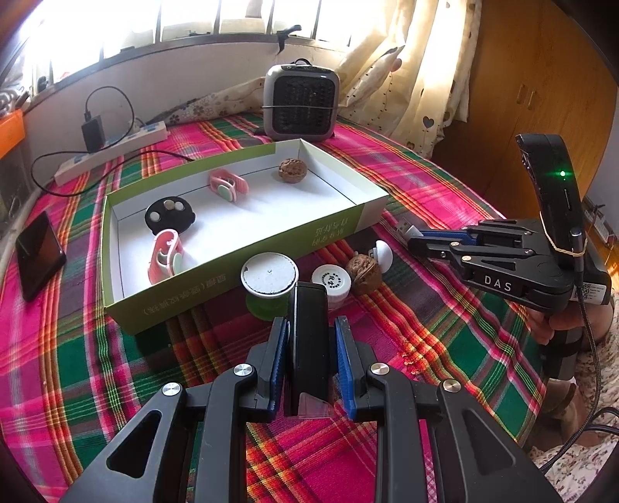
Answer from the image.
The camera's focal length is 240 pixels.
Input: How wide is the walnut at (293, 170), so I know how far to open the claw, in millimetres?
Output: 32
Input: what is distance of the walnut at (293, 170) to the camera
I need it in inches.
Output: 9.6
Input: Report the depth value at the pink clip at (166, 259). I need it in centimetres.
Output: 15.3
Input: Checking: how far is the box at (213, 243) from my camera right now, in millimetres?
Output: 186
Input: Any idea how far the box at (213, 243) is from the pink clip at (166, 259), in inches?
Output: 1.7
